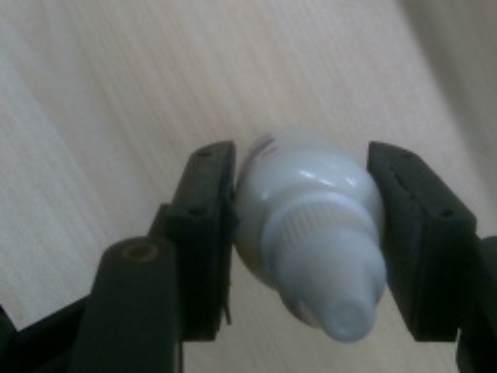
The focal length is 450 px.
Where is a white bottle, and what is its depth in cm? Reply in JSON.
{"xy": [309, 204], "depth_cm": 7.9}
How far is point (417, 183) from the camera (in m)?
0.084
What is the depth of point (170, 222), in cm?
7.4
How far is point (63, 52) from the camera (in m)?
0.158
